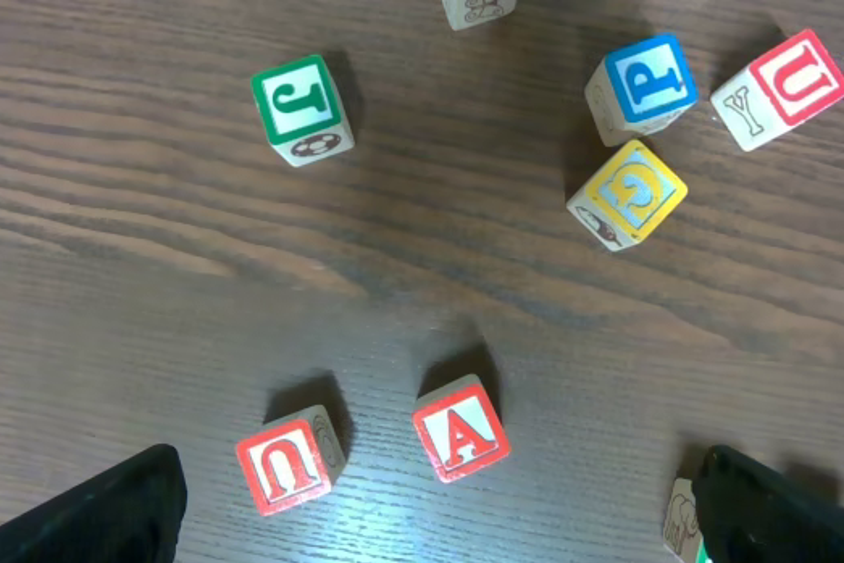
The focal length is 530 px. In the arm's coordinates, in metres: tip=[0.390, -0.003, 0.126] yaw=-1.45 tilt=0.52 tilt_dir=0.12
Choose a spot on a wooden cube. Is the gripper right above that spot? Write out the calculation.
Wooden cube: pixel (633, 192)
Where the gripper would land: (431, 395)
Offset right in the image ≈ 0.077 m
Offset up in the image ≈ 0.078 m
Image right, in the arm's axes = (cos(yaw), sin(yaw)) = (cos(-1.45), sin(-1.45)) = (0.121, -0.993)
Image up, in the arm's axes = (-sin(yaw), cos(yaw)) = (0.993, 0.121)
Move = offset right · image right + offset up · image up = 0.077 · (0.121, -0.993) + 0.078 · (0.993, 0.121) = (0.087, -0.067) m
Target = tip + move = (0.390, -0.003) + (0.087, -0.067) = (0.477, -0.070) m
Length of the move = √(0.087² + (-0.067)²) = 0.110 m
Lined up (within 0.02 m)? 0.110 ≥ 0.02, so no
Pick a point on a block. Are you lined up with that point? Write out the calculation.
Block: pixel (791, 83)
Where the gripper would land: (431, 395)
Offset right in the image ≈ 0.139 m
Offset up in the image ≈ 0.121 m
Image right, in the arm's axes = (cos(yaw), sin(yaw)) = (cos(-1.45), sin(-1.45)) = (0.121, -0.993)
Image up, in the arm's axes = (-sin(yaw), cos(yaw)) = (0.993, 0.121)
Move = offset right · image right + offset up · image up = 0.139 · (0.121, -0.993) + 0.121 · (0.993, 0.121) = (0.137, -0.123) m
Target = tip + move = (0.390, -0.003) + (0.137, -0.123) = (0.527, -0.126) m
Length of the move = √(0.137² + (-0.123)²) = 0.184 m
Lined up (within 0.02 m)? 0.184 ≥ 0.02, so no
